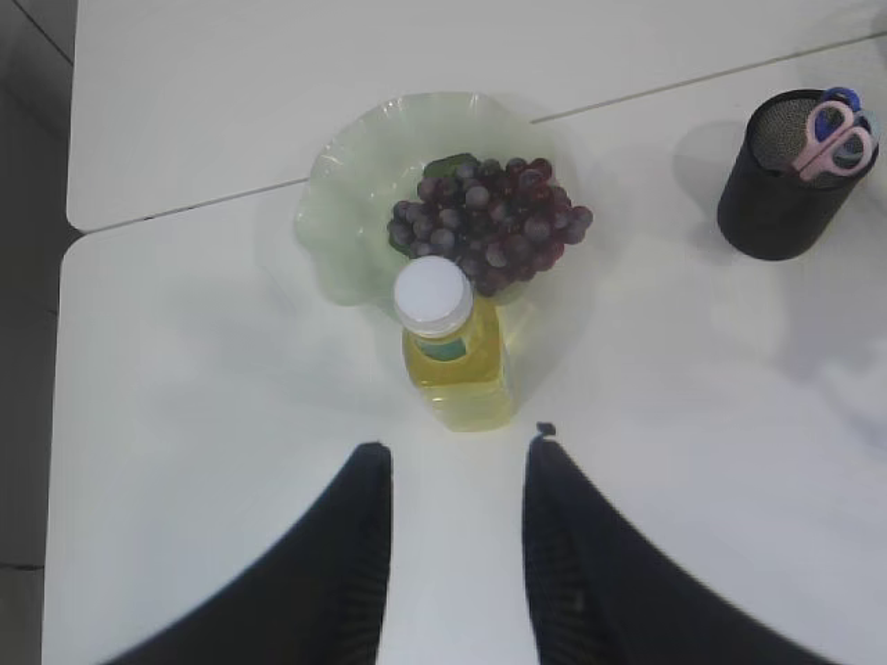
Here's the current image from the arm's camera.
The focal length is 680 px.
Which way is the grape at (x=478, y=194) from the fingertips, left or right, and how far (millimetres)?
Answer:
right: 21 millimetres
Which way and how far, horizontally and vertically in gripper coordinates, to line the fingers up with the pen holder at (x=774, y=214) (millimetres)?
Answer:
right: 227 millimetres, down: 34 millimetres
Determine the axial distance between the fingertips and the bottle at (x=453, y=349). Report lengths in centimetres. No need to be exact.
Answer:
25 centimetres
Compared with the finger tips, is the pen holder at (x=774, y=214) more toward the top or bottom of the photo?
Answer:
top
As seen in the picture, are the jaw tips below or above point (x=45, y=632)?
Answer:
above
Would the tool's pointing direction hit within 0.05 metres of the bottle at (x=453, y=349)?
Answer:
no
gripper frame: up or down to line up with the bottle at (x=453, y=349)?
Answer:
down
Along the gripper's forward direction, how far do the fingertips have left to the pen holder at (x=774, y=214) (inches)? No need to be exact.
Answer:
15 inches
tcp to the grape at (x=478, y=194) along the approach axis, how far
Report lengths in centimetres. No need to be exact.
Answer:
41 centimetres
